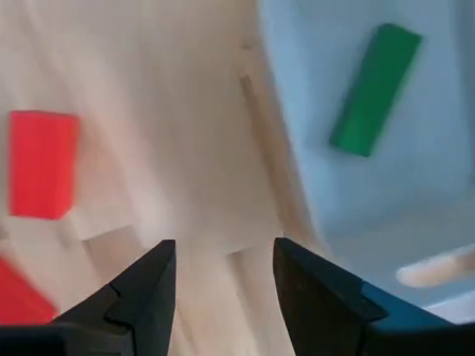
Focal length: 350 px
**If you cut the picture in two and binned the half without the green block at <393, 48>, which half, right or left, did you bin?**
Left.

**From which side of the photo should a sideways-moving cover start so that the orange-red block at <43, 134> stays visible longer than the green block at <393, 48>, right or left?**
Right.

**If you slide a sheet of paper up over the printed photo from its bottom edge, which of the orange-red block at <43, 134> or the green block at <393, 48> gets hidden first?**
The orange-red block.

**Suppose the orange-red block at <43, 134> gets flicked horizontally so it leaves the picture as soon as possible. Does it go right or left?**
Left.

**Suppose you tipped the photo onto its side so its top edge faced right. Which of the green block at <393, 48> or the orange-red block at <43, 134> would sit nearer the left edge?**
The orange-red block.

